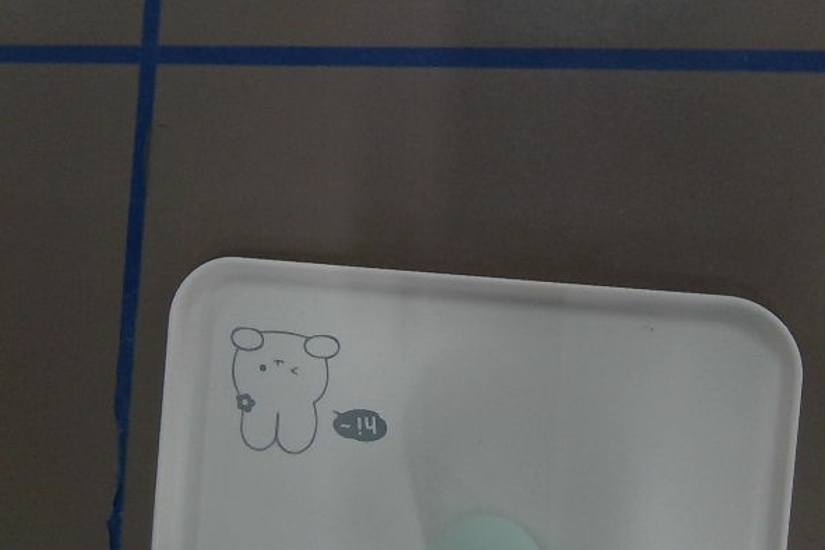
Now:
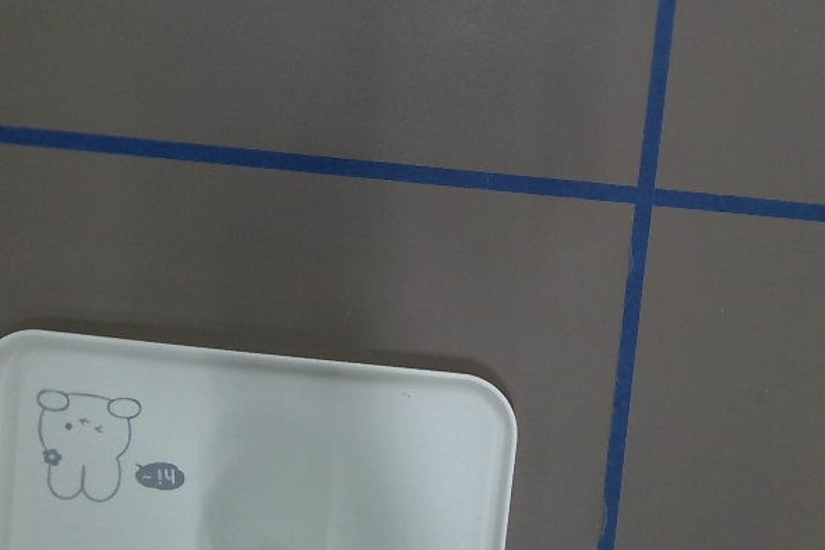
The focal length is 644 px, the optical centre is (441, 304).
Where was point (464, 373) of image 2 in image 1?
[727, 295]
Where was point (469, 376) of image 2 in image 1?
[734, 298]
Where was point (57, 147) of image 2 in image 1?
[254, 65]
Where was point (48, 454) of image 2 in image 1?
[241, 399]
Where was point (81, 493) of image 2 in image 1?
[275, 444]
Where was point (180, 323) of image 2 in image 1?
[382, 249]
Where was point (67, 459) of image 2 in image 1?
[261, 405]
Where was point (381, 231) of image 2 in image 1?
[613, 130]
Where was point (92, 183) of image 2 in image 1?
[289, 100]
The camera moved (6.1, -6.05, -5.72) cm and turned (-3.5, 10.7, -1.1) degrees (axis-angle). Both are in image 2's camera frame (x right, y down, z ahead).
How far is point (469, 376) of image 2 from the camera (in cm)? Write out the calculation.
Match in image 1: (734, 298)
Lens distortion: small
Without the rotation = (734, 298) rotated by (3.5, -10.7, 1.1) degrees = (600, 264)
Parallax in x = 600 − 469 = 131 px
Pixels from centre = 600 − 441 = 159 px
Depth = (focal length × move right − pixels from centre × move ahead) ÷ parallax = (644 × 6.1 − 159 × (-5.72)) ÷ 131 = (3928.4 − (-909.48)) ÷ 131 = 4837.88 ÷ 131 = 36.9 cm
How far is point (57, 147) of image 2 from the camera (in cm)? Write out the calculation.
Match in image 1: (254, 65)
Lens distortion: small
Without the rotation = (254, 65) rotated by (3.5, -10.7, 1.1) degrees = (113, -7)
Parallax in y = -7 − 147 = -154 px
Pixels from centre = -7 − 304 = -311 px
Depth = (focal length × move down − pixels from centre × move ahead) ÷ parallax = (644 × (-6.05) − (-311) × (-5.72)) ÷ (-154) = (-3896.2 − 1778.92) ÷ (-154) = -5675.12 ÷ (-154) = 36.9 cm
